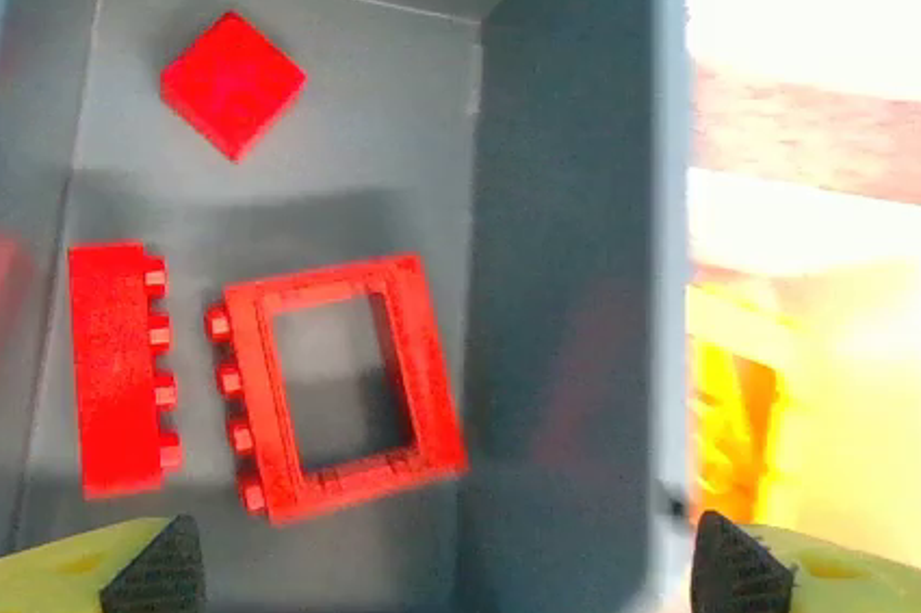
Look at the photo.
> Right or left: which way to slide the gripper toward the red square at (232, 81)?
Confirmed: left.
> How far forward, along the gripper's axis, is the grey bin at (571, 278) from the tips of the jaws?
12.4 centimeters or so.
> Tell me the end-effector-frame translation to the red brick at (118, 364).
Move the gripper 8.6 centimeters left, 5.2 centimeters down and 11.3 centimeters forward.
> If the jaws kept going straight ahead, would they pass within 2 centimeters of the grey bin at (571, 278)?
No.
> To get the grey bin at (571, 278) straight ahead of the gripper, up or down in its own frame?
To aim directly at the grey bin at (571, 278), the end effector must shift, in its own frame, down.
